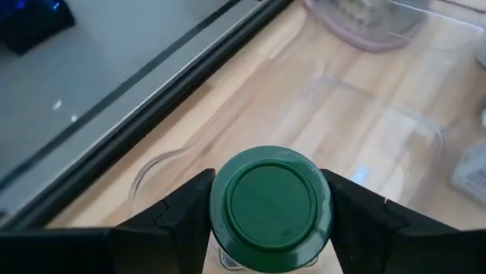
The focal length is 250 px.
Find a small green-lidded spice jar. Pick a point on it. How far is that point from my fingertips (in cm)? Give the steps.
Where the fingertips would meet: at (267, 182), depth ≈ 11.0 cm
Small green-lidded spice jar: at (270, 208), depth ≈ 7.9 cm
Ahead = object depth - fingertip depth = 7.9 - 11.0 = -3.1 cm
Right of the fingertips ≈ -0.2 cm
Down from the fingertips ≈ 0.3 cm
Total distance = √(ahead² + right² + down²) = √((-3.1)² + (-0.2)² + 0.3²) = 3.1 cm
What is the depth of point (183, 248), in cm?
6.7
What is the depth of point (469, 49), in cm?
29.3
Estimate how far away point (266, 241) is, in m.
0.08
